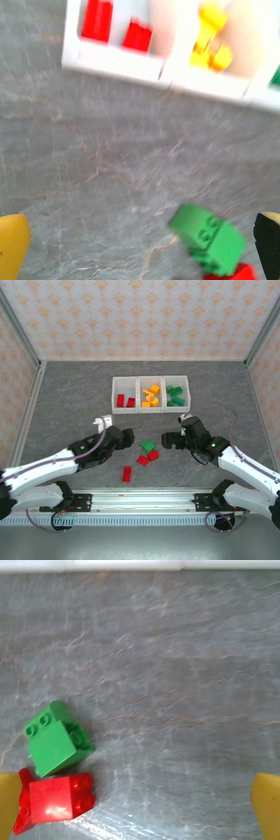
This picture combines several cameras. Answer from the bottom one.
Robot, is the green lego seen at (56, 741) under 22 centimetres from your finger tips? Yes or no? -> yes
